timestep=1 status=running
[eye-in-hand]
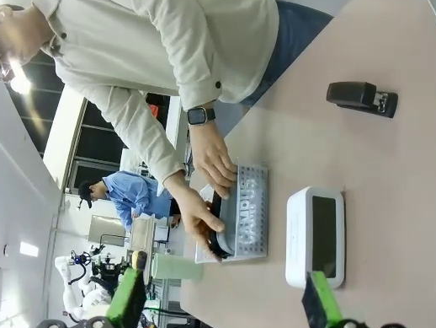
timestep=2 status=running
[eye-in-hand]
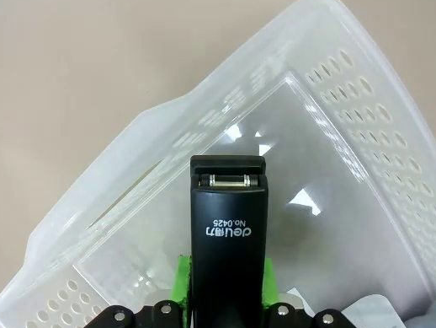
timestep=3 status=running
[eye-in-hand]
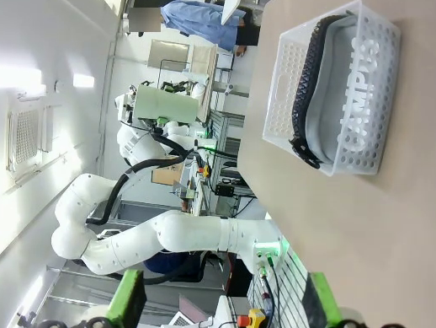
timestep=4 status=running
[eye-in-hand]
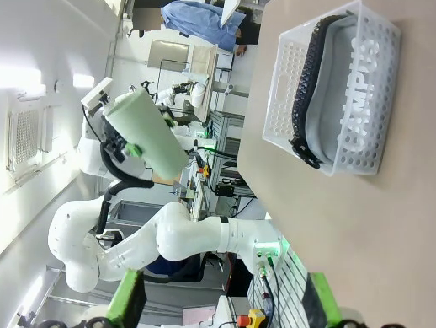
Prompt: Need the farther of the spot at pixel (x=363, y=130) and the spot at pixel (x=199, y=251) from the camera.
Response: The spot at pixel (x=199, y=251)

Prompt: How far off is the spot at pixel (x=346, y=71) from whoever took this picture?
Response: 35.1 centimeters

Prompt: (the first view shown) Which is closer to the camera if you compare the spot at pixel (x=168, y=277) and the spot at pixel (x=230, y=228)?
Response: The spot at pixel (x=230, y=228)

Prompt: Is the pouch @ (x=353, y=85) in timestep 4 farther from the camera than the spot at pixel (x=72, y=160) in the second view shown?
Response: Yes

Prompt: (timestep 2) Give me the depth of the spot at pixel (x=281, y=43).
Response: 9.9 centimeters

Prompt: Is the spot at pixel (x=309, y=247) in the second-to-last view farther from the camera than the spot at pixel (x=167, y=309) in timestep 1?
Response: No

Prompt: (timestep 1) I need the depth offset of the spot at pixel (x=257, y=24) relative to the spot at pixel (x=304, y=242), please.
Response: 33.1 centimeters

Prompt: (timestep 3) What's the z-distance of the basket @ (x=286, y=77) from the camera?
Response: 57.6 centimeters

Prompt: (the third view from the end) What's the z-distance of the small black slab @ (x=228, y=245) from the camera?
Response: 10.8 centimeters

